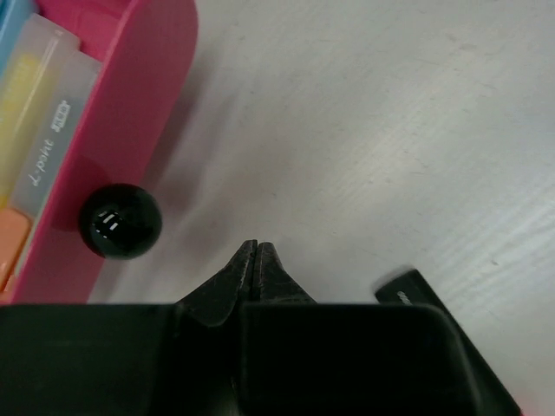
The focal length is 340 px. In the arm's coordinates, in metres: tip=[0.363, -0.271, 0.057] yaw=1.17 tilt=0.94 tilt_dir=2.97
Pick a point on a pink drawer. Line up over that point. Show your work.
Pink drawer: pixel (130, 130)
Spot straight below the gripper: (281, 243)
Gap right in the image ~ -0.041 m
Gap up in the image ~ 0.048 m
Image right, in the arm's axes = (cos(yaw), sin(yaw)) = (cos(1.17), sin(1.17)) = (0.390, 0.921)
Image up, in the arm's axes = (-sin(yaw), cos(yaw)) = (-0.921, 0.390)
Move = gap right * image right + gap up * image up = -0.041 * (0.390, 0.921) + 0.048 * (-0.921, 0.390) = (-0.060, -0.019) m
New position = tip + move = (0.363, -0.271) + (-0.060, -0.019) = (0.303, -0.290) m
Distance to move = sqrt((-0.060)**2 + (-0.019)**2) = 0.063 m
Already lined up (within 0.02 m)? 0.063 >= 0.02, so no
